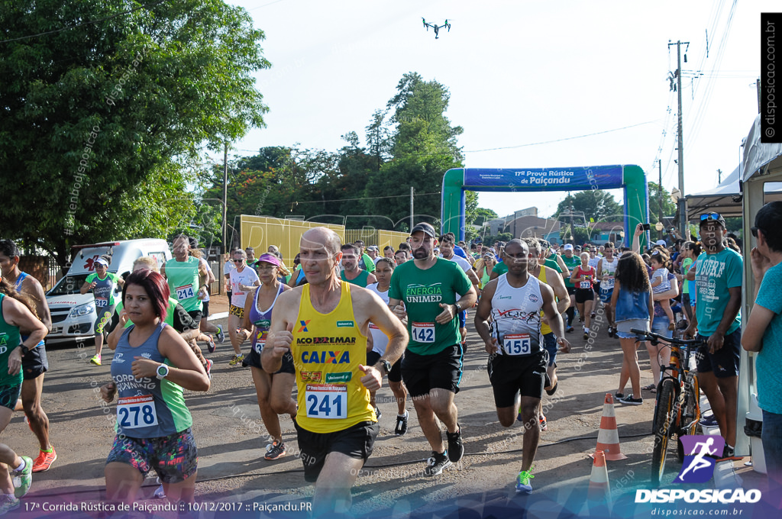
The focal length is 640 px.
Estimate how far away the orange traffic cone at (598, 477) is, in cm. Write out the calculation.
Opposite edges: (598, 450), (598, 503)
Actual span: about 35.8 cm
Span in pixels = 503 - 450 = 53 px
Distance = focal length * actual span / span in pixels = 640 * 35.8 / 53 = 432.3 cm
